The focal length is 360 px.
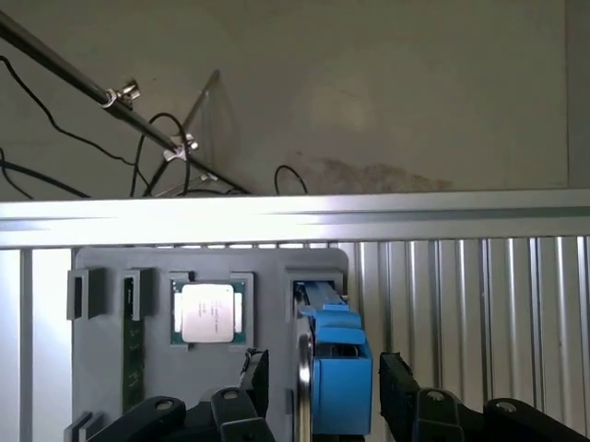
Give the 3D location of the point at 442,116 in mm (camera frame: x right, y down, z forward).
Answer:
(467, -345, 1142)

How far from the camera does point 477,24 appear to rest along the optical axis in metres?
1.16

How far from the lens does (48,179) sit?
1099 mm

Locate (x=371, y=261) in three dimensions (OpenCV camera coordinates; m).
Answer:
(0.061, 0.029, 0.285)

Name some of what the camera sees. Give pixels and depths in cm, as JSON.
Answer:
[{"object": "upright disk", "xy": [304, 382], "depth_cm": 12.9}]

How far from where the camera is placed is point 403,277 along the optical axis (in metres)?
0.29

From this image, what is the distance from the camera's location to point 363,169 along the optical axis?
1126mm

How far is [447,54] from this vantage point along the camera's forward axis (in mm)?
1155

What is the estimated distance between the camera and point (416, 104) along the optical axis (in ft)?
3.75

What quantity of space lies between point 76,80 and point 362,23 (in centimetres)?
101.5

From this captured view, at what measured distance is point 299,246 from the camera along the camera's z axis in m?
0.28

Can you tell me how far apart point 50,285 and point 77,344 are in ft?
0.17

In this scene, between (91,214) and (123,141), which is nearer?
(91,214)

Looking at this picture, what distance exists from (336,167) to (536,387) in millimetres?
895

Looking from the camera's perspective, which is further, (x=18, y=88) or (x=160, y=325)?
(x=18, y=88)

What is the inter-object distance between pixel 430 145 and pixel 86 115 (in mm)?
1075

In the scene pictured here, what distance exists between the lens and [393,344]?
283 millimetres
